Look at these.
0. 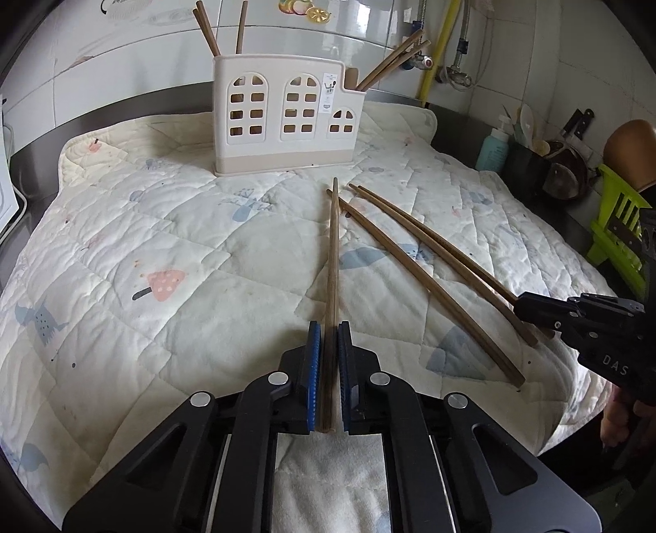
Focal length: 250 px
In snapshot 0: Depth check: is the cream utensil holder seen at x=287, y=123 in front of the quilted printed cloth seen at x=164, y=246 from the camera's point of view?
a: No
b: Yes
a
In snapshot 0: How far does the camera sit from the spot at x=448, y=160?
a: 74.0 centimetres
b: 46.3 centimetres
b
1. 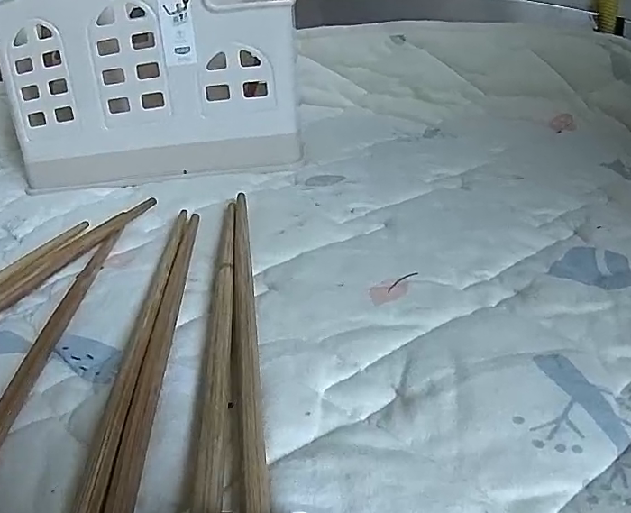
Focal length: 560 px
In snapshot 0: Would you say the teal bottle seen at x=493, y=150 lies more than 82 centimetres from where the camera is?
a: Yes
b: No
b
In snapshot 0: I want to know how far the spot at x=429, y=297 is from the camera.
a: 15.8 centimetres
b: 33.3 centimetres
a
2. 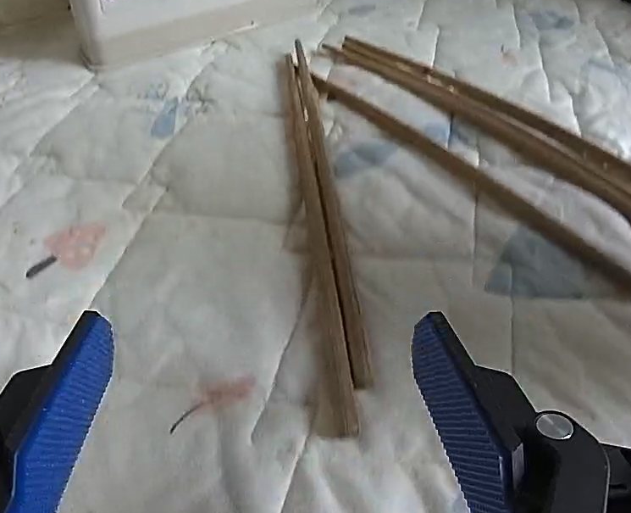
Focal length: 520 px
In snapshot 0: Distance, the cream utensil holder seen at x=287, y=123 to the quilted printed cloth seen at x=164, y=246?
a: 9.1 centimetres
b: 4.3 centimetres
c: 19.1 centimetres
c
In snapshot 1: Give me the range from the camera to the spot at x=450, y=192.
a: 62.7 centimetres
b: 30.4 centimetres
b
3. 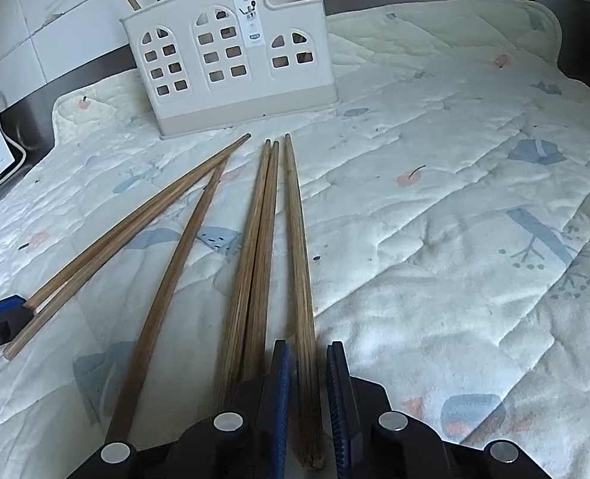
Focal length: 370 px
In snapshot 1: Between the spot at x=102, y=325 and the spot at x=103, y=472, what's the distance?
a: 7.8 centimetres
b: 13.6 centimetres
a
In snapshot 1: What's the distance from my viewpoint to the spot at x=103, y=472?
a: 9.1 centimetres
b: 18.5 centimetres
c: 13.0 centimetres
c
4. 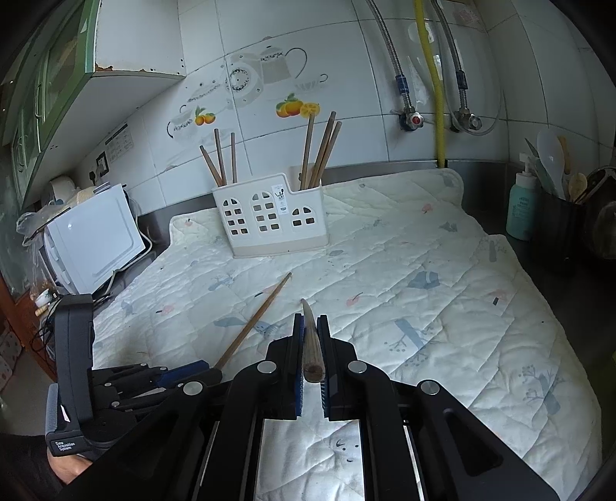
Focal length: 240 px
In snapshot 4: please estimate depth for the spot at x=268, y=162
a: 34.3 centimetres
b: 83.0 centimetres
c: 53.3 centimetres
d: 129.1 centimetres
c
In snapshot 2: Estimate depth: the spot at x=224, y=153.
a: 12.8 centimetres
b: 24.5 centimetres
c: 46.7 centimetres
b
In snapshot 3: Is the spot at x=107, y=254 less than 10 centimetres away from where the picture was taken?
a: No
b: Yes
a
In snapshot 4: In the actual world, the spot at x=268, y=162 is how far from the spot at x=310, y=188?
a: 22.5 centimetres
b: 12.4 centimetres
a
